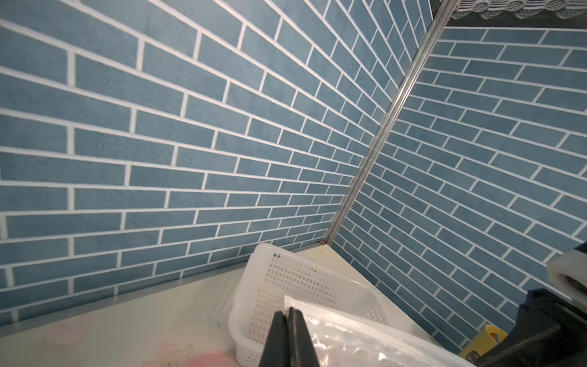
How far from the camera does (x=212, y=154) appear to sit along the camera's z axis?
0.40 meters

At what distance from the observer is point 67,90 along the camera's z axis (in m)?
0.24

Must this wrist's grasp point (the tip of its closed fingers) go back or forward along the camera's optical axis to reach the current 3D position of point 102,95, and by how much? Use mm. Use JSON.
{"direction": "forward", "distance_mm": 164}

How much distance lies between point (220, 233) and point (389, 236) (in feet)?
2.01

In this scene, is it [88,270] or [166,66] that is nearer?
[166,66]

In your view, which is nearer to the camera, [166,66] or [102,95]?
[102,95]

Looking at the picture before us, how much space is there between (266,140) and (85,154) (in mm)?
297

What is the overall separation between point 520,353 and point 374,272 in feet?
2.16

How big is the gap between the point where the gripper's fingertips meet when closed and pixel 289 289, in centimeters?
48.7

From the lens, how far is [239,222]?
1.750 feet

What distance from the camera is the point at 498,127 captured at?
570 mm

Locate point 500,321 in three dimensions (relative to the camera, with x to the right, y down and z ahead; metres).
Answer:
(0.597, 0.325, 0.570)

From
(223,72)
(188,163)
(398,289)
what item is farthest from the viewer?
(398,289)

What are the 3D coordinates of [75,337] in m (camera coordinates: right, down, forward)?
(-0.330, 0.205, 0.318)

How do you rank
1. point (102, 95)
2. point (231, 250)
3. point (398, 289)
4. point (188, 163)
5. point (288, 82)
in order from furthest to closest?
point (398, 289)
point (231, 250)
point (288, 82)
point (188, 163)
point (102, 95)

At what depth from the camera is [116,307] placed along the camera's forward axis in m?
0.37

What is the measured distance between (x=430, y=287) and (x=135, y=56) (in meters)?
0.91

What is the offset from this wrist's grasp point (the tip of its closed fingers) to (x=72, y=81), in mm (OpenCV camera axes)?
(-248, -176, 142)

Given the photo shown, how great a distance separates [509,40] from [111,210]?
3.285ft

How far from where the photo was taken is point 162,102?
0.30 m

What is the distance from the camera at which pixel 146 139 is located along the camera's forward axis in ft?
1.02

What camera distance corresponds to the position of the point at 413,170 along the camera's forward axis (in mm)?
715

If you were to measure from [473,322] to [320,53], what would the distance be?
82.0 cm

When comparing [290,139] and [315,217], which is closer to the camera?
[290,139]

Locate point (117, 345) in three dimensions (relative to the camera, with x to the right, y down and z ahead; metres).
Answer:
(-0.273, 0.224, 0.330)

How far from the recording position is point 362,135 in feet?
2.38

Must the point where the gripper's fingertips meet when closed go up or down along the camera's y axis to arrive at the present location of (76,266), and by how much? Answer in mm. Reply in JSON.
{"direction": "down", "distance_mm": 54}
